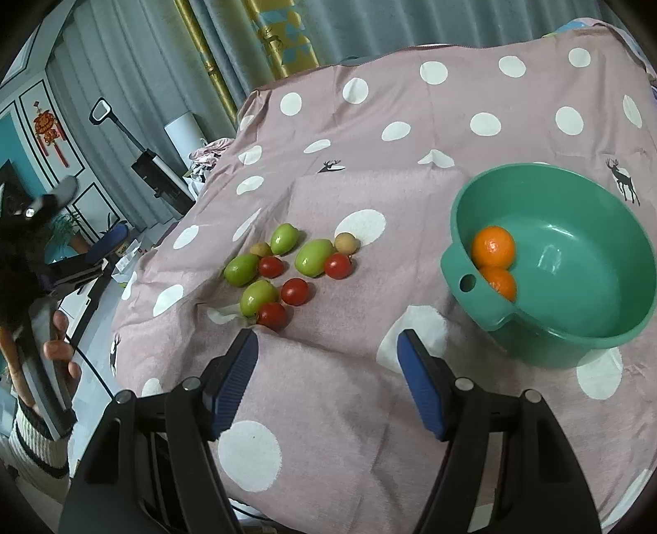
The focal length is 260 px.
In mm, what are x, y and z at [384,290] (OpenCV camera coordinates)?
(54, 23, 239)

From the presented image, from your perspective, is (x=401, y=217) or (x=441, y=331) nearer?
(x=441, y=331)

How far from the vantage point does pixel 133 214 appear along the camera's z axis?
1.857m

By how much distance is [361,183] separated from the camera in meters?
0.363

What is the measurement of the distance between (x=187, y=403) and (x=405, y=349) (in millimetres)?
90

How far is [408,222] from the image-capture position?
289mm

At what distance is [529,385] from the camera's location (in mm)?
131

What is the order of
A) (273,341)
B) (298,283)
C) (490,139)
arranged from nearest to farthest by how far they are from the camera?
(273,341) < (298,283) < (490,139)

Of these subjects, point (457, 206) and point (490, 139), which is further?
point (490, 139)

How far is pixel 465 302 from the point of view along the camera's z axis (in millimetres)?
137

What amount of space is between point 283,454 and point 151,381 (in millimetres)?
213

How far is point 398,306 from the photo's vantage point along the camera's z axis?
21.7 cm

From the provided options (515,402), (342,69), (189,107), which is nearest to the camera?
(515,402)

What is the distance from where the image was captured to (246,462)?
0.529 feet

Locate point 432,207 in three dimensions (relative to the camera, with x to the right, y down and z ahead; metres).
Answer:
(0.124, -0.072, 0.280)

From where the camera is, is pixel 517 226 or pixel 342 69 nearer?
pixel 517 226

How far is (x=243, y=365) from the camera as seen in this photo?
0.304 feet

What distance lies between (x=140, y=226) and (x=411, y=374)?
105.62 inches

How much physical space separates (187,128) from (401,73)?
1.033 meters

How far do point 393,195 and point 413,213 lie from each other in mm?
53

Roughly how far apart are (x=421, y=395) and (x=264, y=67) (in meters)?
1.251

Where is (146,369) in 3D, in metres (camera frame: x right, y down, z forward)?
(-0.253, 0.142, 0.263)

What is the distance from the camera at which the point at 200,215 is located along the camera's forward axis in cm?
52.9
